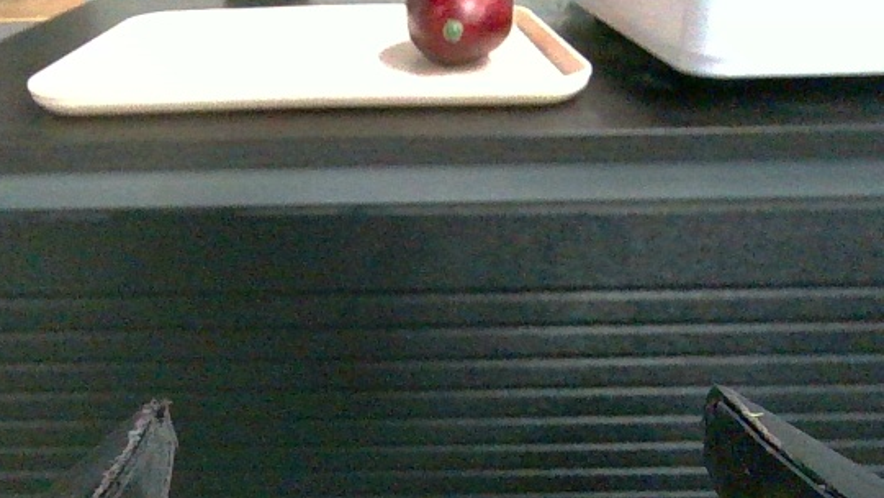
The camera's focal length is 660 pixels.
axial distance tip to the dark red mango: 31.0 cm
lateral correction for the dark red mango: 4.0 cm right
